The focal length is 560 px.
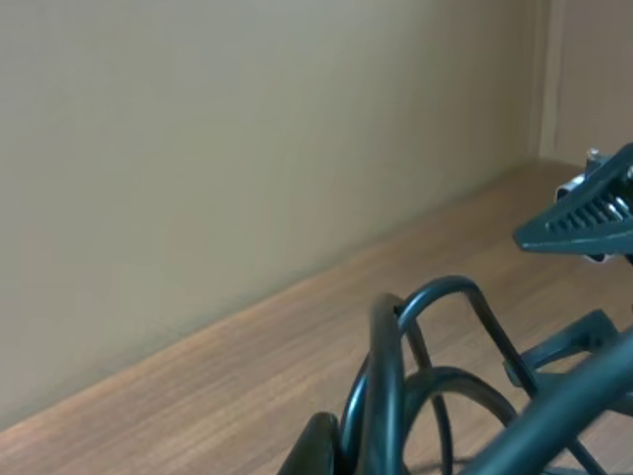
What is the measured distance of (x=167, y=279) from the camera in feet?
2.214

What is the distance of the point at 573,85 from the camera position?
0.951 metres

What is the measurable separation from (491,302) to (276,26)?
1.371 feet

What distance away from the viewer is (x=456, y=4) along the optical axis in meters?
0.806

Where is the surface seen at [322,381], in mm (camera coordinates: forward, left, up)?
(599, -7, -154)

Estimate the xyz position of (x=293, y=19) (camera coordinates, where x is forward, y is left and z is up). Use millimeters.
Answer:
(662, 26, 256)

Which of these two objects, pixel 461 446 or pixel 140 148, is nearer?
pixel 461 446

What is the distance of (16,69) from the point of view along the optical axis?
51.8cm

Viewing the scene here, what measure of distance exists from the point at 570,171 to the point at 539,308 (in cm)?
41.8

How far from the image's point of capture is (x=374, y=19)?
0.730 m

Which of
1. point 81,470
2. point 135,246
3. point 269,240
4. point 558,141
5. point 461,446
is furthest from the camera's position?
point 558,141

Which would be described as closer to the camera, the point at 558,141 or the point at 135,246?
the point at 135,246

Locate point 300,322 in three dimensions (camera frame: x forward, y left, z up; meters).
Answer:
(0.693, 0.019, -0.105)

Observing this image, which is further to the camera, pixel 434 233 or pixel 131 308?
pixel 434 233

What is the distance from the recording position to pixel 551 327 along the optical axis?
0.621m

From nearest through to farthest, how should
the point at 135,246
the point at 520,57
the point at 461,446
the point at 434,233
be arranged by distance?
the point at 461,446
the point at 135,246
the point at 434,233
the point at 520,57

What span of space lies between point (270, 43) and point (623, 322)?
0.516 m

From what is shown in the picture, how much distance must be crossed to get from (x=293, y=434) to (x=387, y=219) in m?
0.414

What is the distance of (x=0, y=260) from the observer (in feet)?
1.844

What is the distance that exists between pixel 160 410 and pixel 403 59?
55.0 centimetres

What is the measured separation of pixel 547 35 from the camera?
94.3 centimetres

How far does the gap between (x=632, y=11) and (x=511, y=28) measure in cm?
17.9

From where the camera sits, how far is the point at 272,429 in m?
0.551
